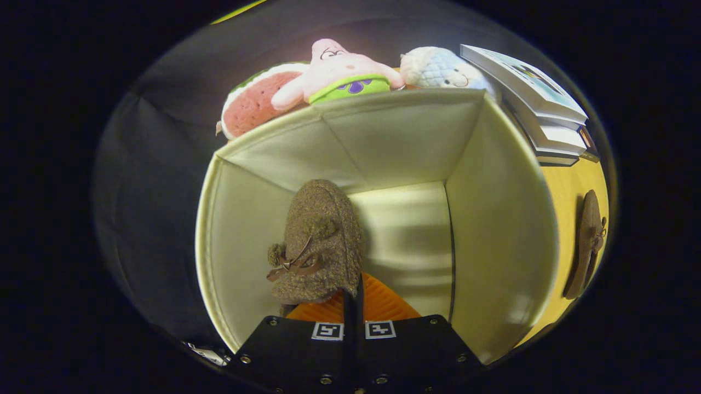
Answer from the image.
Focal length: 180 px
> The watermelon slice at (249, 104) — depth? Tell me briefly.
About 26.8 cm.
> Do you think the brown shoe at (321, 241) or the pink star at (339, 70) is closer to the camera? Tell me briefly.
Looks like the brown shoe.
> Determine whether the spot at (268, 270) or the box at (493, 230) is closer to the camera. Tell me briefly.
the box at (493, 230)
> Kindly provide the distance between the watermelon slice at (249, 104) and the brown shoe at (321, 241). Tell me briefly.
Somewhere around 36.2 cm.
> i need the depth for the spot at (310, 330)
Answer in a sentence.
The camera is 5.9 cm from the spot at (310, 330).
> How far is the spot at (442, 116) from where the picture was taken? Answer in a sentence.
I'd estimate 8.1 cm.
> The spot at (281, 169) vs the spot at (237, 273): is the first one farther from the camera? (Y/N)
Y.
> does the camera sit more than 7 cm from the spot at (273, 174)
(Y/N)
Y.
